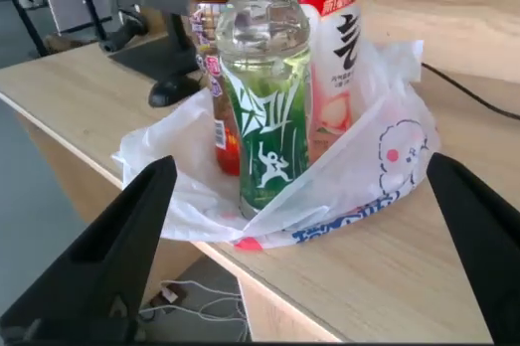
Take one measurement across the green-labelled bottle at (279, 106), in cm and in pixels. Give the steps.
Real size ≈ 5.8 cm
Endpoints: (231, 108), (308, 105)
Size in the image = √((308 - 231)² + (108 - 105)²) = 77 px
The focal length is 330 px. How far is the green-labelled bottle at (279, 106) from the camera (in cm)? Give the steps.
Distance from the camera = focal length · real size / size in the image = 330 · 5.8 / 77 = 24.9 cm
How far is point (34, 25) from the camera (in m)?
3.093
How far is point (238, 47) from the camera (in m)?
0.211
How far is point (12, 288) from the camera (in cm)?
133.2
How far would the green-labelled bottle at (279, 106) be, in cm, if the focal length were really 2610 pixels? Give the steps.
Distance from the camera = focal length · real size / size in the image = 2610 · 5.8 / 77 = 196.6 cm
